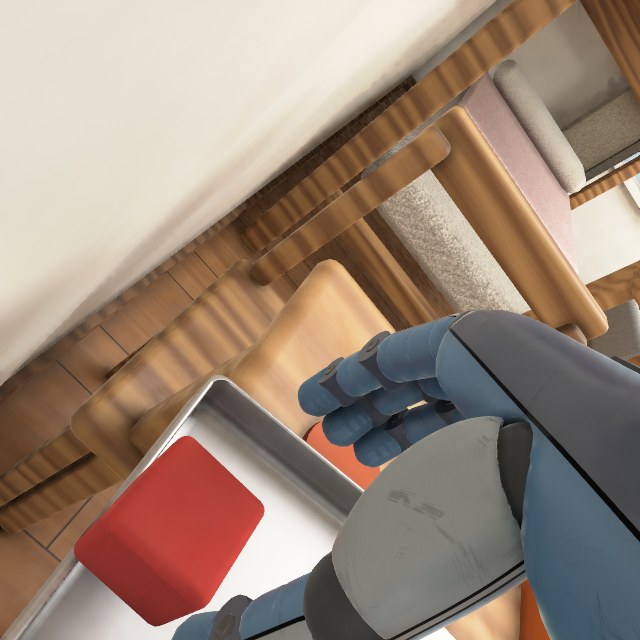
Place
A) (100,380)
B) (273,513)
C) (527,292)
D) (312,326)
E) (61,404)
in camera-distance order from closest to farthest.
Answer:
(273,513) < (312,326) < (527,292) < (61,404) < (100,380)

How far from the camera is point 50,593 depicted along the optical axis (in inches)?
6.27

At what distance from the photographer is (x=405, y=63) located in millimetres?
1621

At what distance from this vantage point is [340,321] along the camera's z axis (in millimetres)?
382

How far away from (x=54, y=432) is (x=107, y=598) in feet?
2.918

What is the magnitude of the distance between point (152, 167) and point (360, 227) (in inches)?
46.90

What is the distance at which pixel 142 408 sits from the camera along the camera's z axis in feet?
1.906

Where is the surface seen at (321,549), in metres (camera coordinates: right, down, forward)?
(0.001, 0.115, 0.255)

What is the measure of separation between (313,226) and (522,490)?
66.7cm

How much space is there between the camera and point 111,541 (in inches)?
5.82

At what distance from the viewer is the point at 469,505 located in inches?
2.88

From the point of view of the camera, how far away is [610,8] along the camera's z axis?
2.700 m

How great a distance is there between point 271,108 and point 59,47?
407mm

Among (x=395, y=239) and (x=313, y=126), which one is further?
(x=395, y=239)

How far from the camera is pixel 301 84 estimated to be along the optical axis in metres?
0.502

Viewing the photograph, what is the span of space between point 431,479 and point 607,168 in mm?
3683

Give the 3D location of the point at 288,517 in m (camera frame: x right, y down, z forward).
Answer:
(-0.016, 0.099, 0.254)

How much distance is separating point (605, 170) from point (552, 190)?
818 mm

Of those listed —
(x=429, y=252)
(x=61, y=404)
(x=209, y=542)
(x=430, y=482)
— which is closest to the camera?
(x=430, y=482)

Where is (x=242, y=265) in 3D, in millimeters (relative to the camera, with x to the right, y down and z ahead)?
(-124, -87, 811)

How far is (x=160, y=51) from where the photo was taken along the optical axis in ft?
0.508

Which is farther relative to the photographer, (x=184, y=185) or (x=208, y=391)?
(x=184, y=185)

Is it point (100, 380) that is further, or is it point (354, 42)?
point (100, 380)
